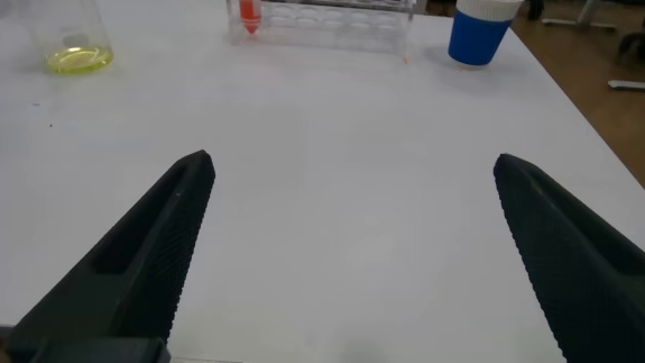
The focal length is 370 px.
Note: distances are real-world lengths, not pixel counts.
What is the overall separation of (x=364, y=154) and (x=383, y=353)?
18.2 centimetres

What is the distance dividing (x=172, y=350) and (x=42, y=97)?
1.067 feet

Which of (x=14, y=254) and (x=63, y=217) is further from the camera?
(x=63, y=217)

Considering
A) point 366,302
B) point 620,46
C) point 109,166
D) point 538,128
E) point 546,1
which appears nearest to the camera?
point 366,302

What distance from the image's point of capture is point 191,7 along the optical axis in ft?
1.887

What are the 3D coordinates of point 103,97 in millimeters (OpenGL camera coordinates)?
(-233, 90, -388)

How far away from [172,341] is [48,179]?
18.7cm

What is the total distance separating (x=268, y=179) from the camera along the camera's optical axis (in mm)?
316

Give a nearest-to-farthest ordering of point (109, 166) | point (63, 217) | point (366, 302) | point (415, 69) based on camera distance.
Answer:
1. point (366, 302)
2. point (63, 217)
3. point (109, 166)
4. point (415, 69)

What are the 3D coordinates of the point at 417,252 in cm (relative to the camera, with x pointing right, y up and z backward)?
(7.1, -5.3, -27.2)

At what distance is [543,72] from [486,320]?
398 mm

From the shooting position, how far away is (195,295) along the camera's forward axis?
23.8 cm

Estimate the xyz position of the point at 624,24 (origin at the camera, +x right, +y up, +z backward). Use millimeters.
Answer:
(2334, 1214, -2752)

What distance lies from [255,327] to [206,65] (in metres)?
0.338

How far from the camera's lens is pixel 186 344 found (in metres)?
0.216

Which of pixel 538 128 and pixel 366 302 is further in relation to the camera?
pixel 538 128

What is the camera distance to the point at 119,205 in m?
0.285

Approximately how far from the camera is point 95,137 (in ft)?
1.116

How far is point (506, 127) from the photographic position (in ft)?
1.289

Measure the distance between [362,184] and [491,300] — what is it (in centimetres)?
13.3

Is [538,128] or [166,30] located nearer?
[538,128]

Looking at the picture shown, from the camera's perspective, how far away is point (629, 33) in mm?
2641

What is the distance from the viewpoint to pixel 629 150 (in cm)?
158.7
